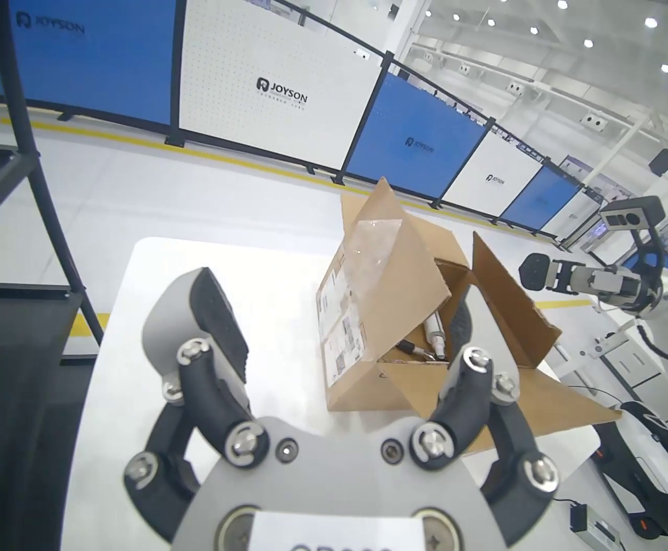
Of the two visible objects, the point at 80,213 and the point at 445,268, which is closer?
the point at 445,268

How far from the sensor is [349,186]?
105.04 inches

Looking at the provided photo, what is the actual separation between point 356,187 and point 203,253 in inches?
96.97

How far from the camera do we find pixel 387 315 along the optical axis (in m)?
0.28

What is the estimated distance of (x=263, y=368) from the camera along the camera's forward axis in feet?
1.26

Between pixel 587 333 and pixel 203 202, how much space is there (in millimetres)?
3832

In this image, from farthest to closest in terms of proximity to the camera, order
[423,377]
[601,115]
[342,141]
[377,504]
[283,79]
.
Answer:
[601,115] > [342,141] > [283,79] > [423,377] > [377,504]

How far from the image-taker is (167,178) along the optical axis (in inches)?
62.09

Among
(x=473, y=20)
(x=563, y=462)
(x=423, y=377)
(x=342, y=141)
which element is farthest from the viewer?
(x=473, y=20)

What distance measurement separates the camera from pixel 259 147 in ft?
7.14

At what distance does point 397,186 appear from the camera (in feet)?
9.62

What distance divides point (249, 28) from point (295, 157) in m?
0.96

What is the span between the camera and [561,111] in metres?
4.77

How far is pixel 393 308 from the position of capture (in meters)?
0.28

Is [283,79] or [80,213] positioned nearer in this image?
[80,213]

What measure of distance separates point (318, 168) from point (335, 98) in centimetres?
62.4

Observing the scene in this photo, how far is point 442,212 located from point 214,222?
2886 mm

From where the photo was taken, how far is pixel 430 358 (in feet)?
1.64

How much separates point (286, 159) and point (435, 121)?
1558mm

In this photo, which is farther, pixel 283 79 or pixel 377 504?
pixel 283 79

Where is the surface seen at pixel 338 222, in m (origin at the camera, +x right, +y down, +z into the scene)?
(-0.011, -0.438, 2.048)

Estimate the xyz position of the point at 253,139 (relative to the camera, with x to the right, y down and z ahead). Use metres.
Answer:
(-0.752, -1.186, 2.119)

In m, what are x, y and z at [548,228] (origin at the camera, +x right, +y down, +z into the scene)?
(4.014, -0.913, 4.666)
